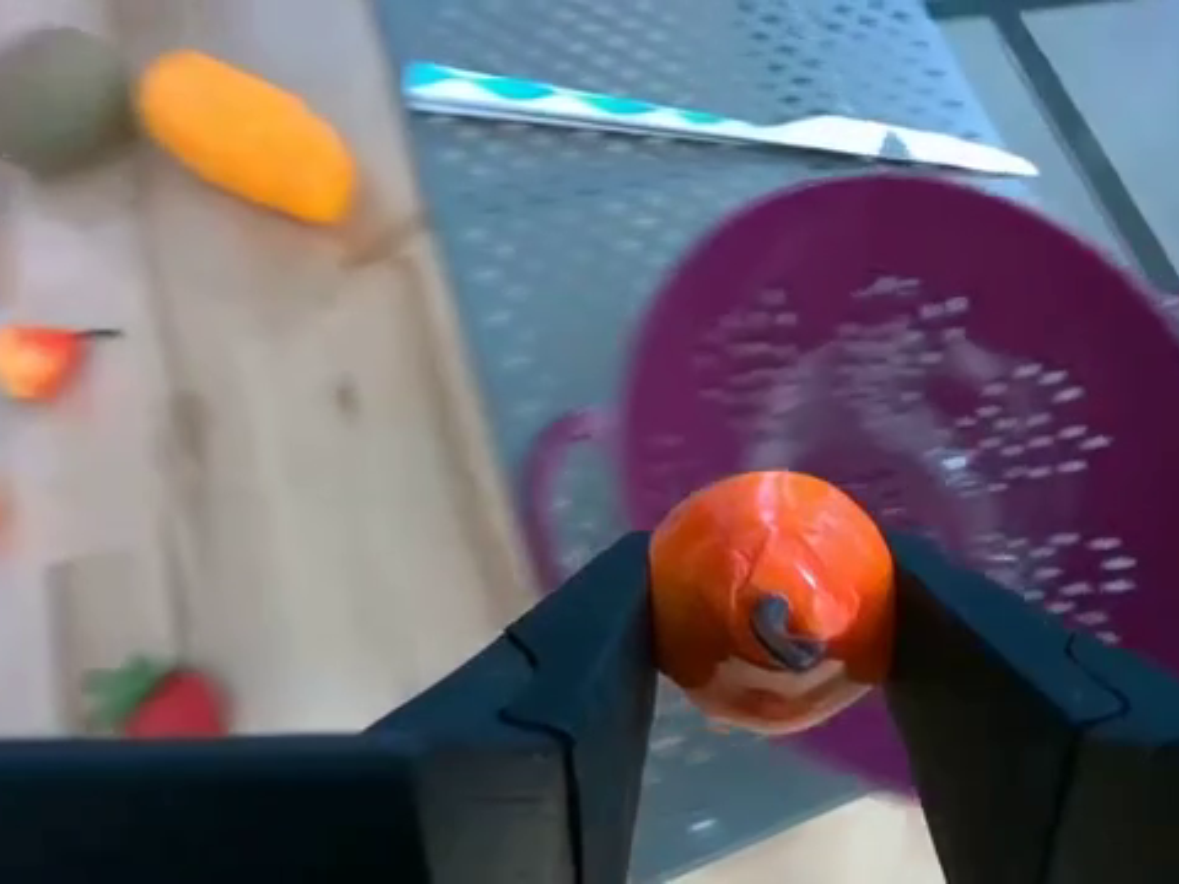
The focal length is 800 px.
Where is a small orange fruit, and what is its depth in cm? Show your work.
Position in the image: (772, 573)
Endpoints: (771, 472), (771, 732)
Size in pixels = 732 − 472 = 260 px
True size ≈ 3.0 cm
Depth = focal length × true size ÷ size in pixels = 800 × 3.0 ÷ 260 = 9.2 cm
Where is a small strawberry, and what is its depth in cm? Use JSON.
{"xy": [155, 698], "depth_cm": 29.6}
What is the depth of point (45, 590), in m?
0.323
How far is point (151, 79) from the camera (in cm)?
36.8
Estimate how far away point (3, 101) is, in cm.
35.9
